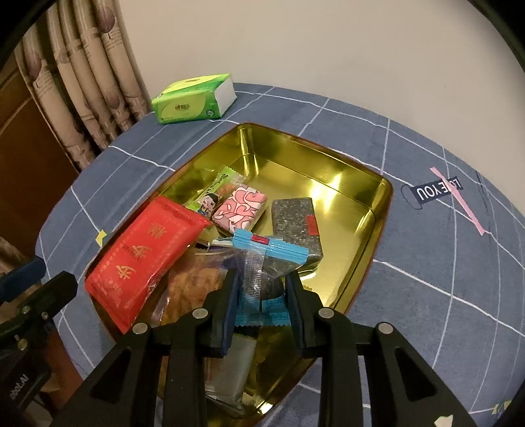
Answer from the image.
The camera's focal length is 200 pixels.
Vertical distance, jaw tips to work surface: 0.04 m
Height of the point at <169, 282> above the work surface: 0.04 m
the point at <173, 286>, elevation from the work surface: 0.05 m
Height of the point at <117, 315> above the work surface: 0.05 m
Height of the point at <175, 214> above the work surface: 0.05 m
